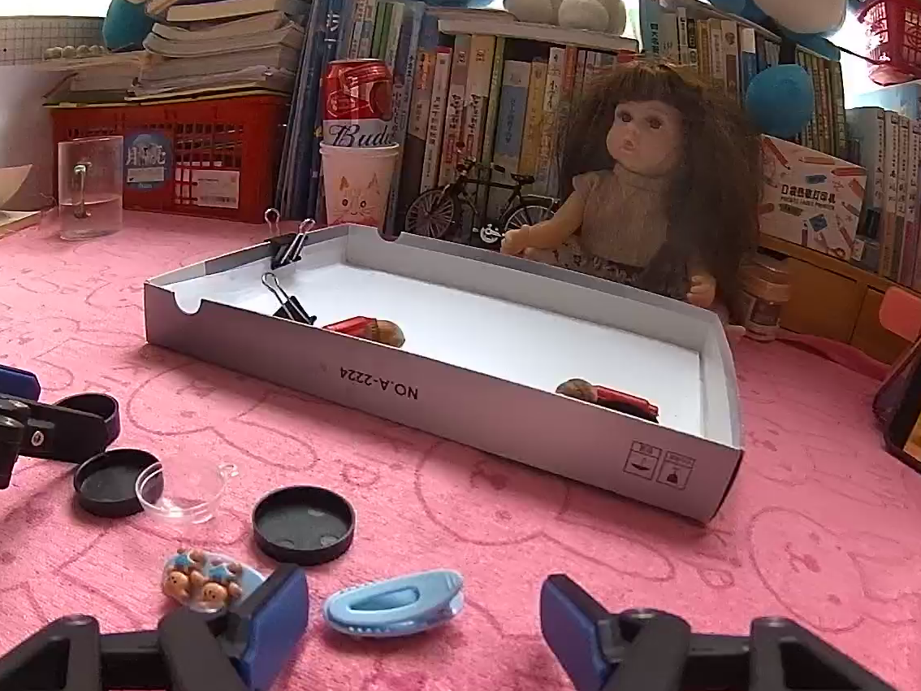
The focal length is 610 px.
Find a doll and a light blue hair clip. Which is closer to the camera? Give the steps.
Doll: at (660, 172), depth: about 43.5 cm
Light blue hair clip: at (403, 606), depth: about 16.4 cm
Compare the depths: 16.4 < 43.5
Closer to the camera: light blue hair clip
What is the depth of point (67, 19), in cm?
60.0
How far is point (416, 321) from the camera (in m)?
0.386
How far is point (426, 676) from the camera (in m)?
0.156
